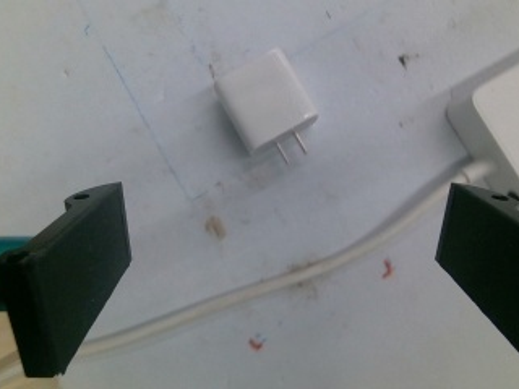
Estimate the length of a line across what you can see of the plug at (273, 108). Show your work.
True size: about 4.7 cm
Endpoints: (236, 129), (306, 91)
Apparent size = sqrt((306 - 236)^2 + (129 - 91)^2) = 80 px
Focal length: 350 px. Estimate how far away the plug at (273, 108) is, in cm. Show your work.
Distance = focal length * true size / apparent size = 350 * 4.7 / 80 = 20.6 cm
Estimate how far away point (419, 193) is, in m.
0.221
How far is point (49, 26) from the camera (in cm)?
25.1
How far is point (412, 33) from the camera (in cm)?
23.0
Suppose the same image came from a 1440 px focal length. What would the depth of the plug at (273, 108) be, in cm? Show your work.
Distance = focal length * true size / apparent size = 1440 * 4.7 / 80 = 84.6 cm
